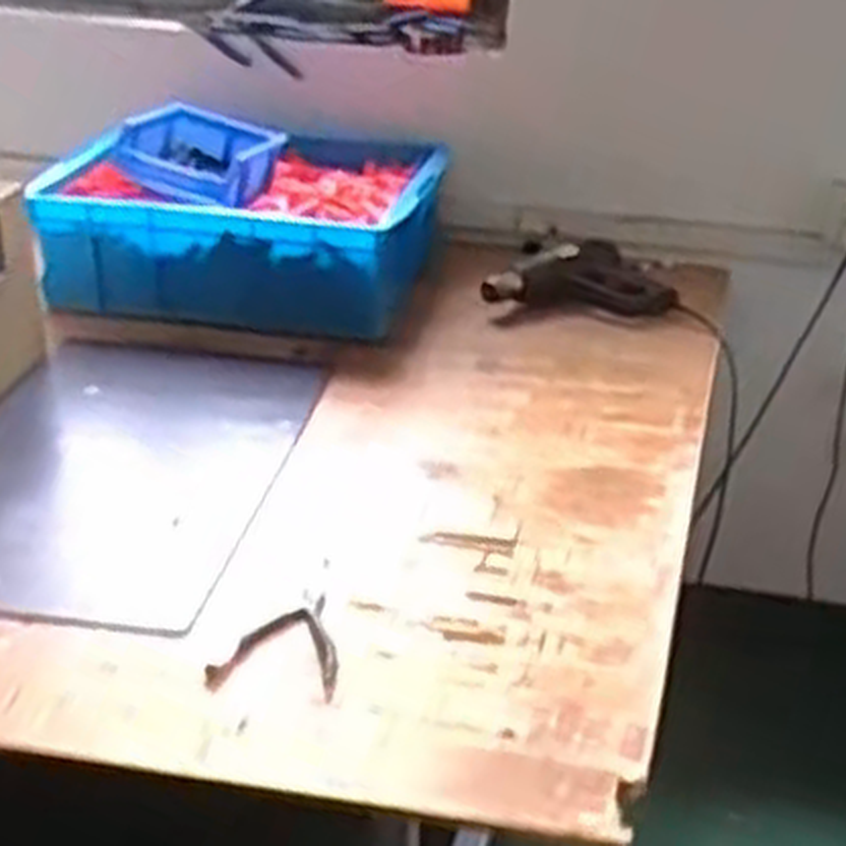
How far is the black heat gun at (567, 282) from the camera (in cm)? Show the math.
Endpoints: (481, 282), (680, 302)
Real size ≈ 27.7 cm
Size in the image = sqrt((680 - 481)^2 + (302 - 282)^2) = 200 px
Focal length ≈ 1360 px
Depth = focal length * real size / size in the image = 1360 * 27.7 / 200 = 188.4 cm
